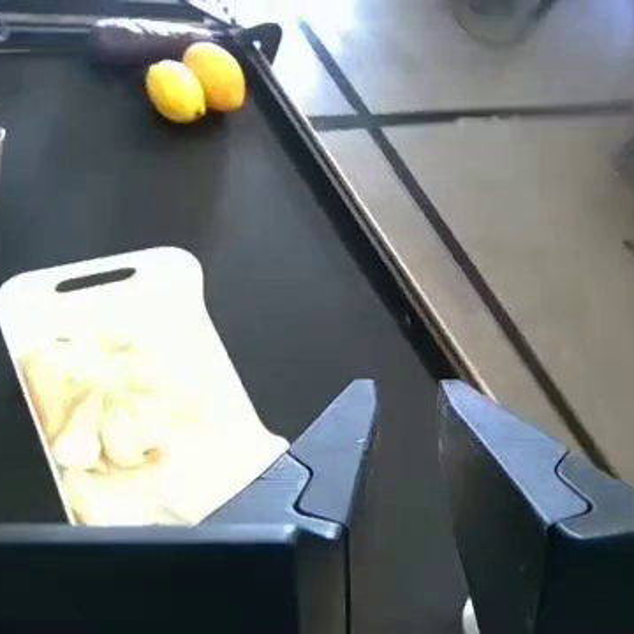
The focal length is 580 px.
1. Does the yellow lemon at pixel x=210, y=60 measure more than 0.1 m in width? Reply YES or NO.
NO
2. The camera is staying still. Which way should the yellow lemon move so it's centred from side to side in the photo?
Right
